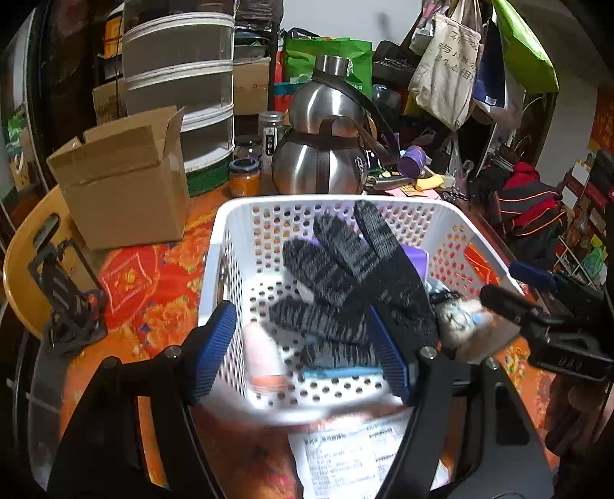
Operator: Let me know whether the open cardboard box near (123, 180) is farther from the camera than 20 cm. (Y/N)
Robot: Y.
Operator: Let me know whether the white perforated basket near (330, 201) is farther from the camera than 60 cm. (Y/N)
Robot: N.
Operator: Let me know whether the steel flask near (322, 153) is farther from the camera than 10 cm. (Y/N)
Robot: Y.
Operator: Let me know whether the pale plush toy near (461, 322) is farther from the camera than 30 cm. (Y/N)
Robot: N.
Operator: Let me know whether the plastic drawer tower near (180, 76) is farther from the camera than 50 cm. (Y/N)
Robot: N.
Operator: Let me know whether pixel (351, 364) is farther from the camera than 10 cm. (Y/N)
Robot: Y.
